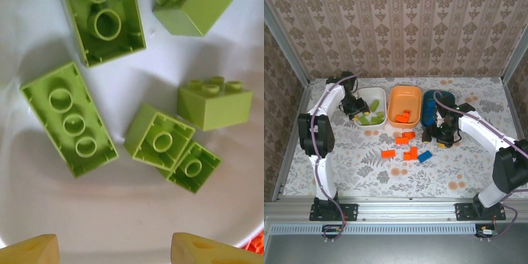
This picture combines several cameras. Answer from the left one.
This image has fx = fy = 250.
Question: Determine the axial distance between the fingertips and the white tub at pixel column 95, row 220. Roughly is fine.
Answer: That'd be 2 in.

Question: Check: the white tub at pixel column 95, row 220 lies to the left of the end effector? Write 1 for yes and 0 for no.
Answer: 1

